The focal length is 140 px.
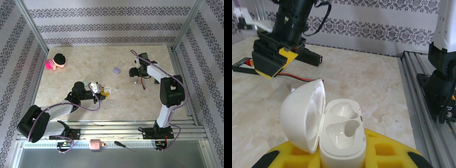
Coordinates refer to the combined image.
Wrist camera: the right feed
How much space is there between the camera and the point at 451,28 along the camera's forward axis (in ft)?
0.932

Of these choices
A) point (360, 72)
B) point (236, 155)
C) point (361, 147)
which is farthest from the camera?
point (360, 72)

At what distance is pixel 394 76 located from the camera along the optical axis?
483mm

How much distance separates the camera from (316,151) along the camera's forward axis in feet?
0.200

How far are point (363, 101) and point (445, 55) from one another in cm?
21.1

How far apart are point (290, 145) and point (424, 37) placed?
2.317 feet

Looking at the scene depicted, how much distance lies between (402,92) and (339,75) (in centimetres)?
19.7

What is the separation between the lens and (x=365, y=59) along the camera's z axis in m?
0.573

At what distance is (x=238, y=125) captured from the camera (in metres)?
0.283

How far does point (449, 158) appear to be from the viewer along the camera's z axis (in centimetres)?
26.0

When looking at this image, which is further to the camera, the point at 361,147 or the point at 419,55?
the point at 419,55

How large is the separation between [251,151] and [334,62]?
1.220ft

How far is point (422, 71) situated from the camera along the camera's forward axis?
20.41 inches

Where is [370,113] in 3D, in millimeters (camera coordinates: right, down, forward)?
(62, 70, 337)

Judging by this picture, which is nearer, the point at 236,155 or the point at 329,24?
the point at 236,155

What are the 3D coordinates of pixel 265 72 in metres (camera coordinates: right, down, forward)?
(-0.158, -0.023, 0.281)

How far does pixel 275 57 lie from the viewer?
268 mm
